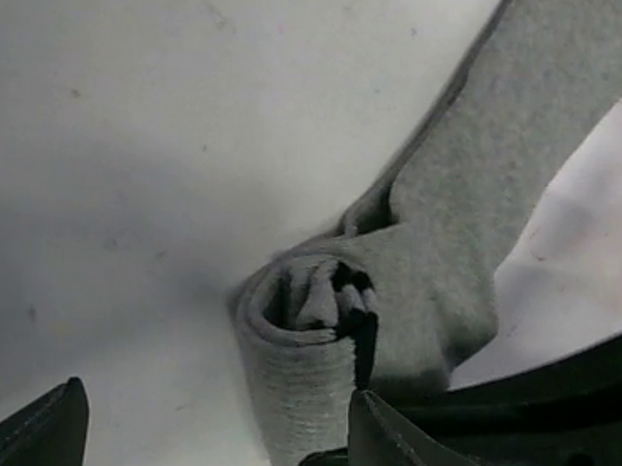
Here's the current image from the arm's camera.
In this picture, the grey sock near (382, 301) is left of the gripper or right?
right

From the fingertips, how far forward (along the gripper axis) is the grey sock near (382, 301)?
roughly 2.2 in

